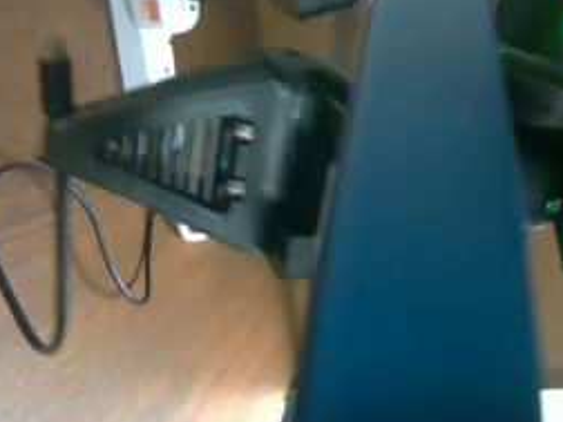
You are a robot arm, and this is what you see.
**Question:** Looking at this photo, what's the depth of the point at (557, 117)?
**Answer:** approximately 27.2 cm

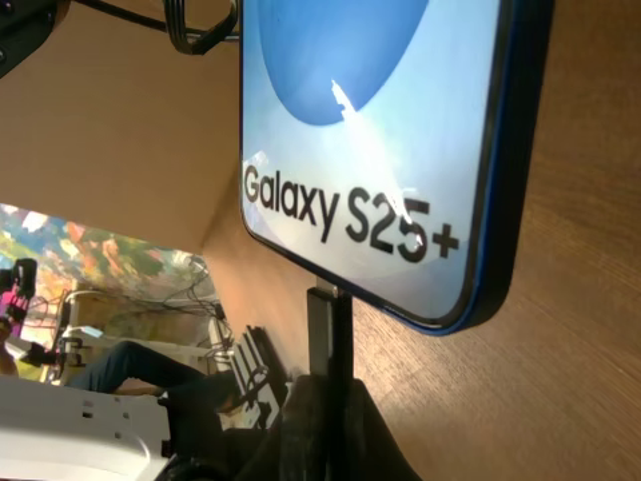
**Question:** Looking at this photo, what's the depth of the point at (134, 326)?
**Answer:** approximately 241.1 cm

